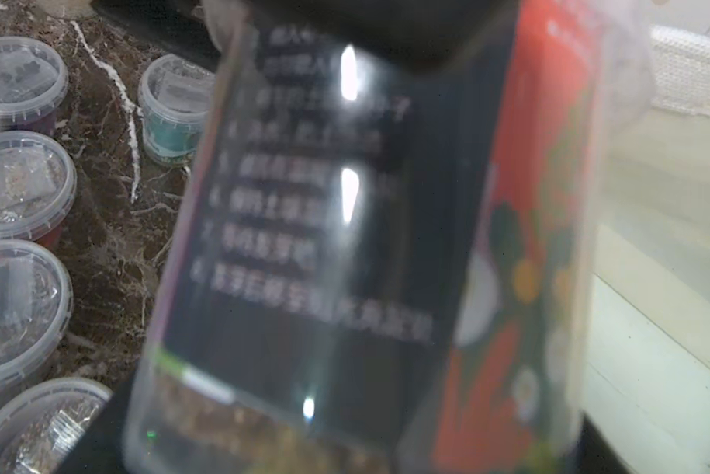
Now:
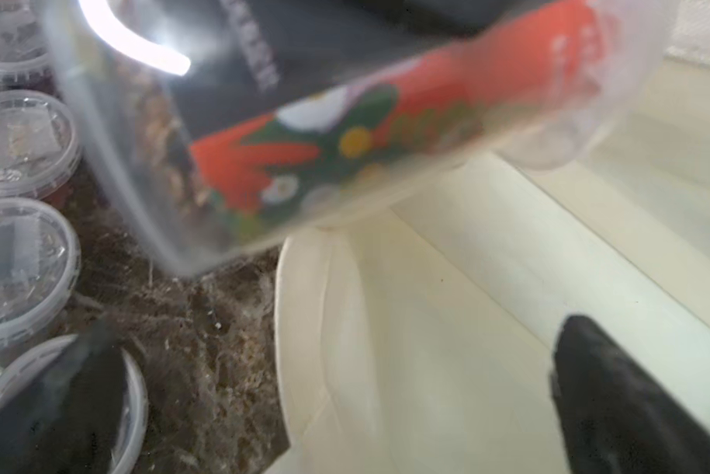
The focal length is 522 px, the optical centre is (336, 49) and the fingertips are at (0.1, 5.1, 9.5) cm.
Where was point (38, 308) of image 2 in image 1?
[30, 351]
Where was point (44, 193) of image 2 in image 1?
[38, 234]
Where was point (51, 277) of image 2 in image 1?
[44, 319]
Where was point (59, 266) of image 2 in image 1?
[51, 307]
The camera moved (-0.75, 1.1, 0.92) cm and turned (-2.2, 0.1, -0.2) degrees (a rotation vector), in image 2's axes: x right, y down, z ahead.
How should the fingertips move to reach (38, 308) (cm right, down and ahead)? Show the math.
In image 1: (30, 351)
Lens distortion: small, but non-square pixels can throw off triangulation
Depth by eye ~ 25.0 cm
Right of the camera ~ -14.3 cm
Down from the camera ~ 11.6 cm
From the fingertips = (right, down, depth) - fingertips = (-14.3, 11.6, 25.0) - (0.1, 5.1, 9.5) = (-14.4, 6.5, 15.5) cm
Between the fingers? no
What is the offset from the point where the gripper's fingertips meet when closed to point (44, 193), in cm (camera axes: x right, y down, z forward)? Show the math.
In image 1: (38, 234)
Lens distortion: small, but non-square pixels can throw off triangulation
Depth by eye ~ 29.7 cm
Right of the camera ~ -16.7 cm
Down from the camera ~ 7.6 cm
From the fingertips = (right, down, depth) - fingertips = (-16.7, 7.6, 29.7) - (0.1, 5.1, 9.5) = (-16.8, 2.5, 20.2) cm
Between the fingers? no
